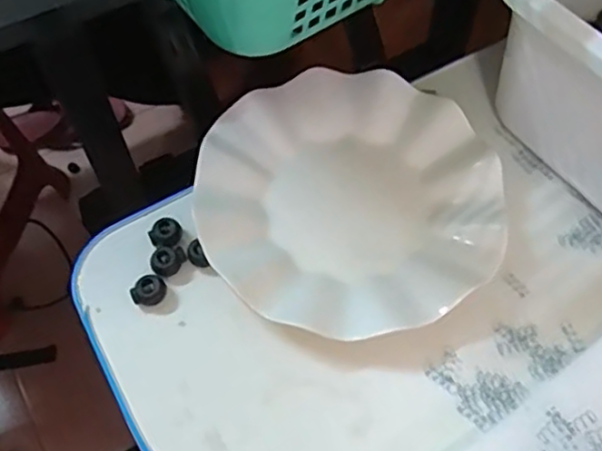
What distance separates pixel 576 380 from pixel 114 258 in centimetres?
27.3

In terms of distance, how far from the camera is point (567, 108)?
1.186 feet

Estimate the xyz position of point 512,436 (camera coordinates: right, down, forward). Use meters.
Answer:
(0.109, 0.108, 0.330)

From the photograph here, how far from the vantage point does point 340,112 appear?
429 mm

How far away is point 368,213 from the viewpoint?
0.404 m

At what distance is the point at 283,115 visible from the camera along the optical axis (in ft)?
1.408

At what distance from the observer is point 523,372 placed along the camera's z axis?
35.5 cm

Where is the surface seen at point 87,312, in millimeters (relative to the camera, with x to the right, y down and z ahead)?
(-124, 50, 379)

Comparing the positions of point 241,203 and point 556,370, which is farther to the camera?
point 241,203

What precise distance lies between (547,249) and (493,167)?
0.061 meters

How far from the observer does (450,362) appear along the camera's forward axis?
358 millimetres

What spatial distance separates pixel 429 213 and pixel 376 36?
25.8 centimetres

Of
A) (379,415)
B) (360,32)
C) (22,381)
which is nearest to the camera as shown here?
(379,415)

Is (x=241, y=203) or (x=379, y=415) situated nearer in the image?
(x=379, y=415)

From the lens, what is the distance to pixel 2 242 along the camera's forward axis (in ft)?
3.252

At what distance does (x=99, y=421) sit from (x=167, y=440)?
70.2 cm

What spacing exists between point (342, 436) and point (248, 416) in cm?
5.1

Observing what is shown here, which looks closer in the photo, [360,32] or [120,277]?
[120,277]

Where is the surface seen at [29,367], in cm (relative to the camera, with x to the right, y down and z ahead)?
(-43.3, 22.5, 104.5)

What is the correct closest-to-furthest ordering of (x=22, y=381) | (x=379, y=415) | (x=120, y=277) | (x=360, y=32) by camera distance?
(x=379, y=415) < (x=120, y=277) < (x=360, y=32) < (x=22, y=381)

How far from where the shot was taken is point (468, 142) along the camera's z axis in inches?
16.05

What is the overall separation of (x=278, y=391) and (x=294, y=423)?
0.062 feet

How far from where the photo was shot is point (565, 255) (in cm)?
39.2
